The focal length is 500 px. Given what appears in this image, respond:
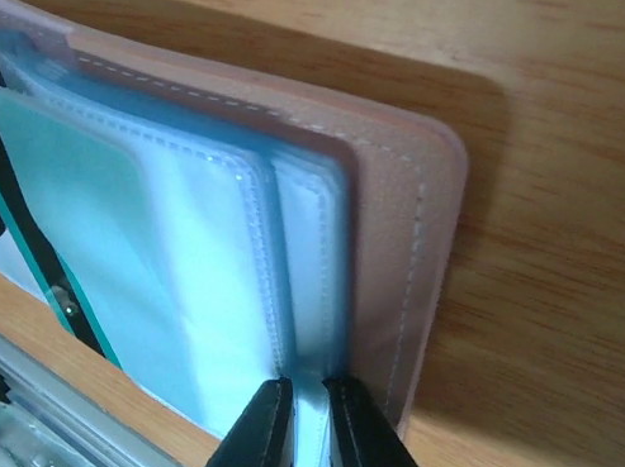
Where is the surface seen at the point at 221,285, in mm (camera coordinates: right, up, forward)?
(-14, -8, 78)

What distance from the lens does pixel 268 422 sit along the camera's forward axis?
0.07 meters

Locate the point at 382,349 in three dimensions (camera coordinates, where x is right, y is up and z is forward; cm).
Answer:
(1.1, -1.8, 7.7)

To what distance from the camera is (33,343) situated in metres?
0.24

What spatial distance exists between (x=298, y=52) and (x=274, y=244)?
25 millimetres

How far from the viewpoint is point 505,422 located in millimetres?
80

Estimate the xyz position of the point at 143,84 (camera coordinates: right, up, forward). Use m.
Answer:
(-0.024, 0.021, 0.070)

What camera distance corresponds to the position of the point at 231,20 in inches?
2.47

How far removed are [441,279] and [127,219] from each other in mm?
51

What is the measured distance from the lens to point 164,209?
0.07m

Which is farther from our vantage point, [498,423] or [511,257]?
[498,423]

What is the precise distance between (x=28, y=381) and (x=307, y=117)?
0.33m

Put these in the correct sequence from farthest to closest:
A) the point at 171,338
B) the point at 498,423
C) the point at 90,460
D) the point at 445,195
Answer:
the point at 90,460, the point at 171,338, the point at 498,423, the point at 445,195

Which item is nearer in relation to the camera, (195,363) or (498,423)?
(498,423)

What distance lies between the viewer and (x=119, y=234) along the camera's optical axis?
0.285ft

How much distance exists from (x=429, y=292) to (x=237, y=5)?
44 mm

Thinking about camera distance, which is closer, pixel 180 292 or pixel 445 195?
pixel 445 195

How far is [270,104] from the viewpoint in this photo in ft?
0.20

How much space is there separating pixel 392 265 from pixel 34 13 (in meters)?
0.07

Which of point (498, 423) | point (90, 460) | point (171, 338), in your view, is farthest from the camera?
point (90, 460)

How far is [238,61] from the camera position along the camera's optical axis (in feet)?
0.22

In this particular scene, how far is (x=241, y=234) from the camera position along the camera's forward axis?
0.07m
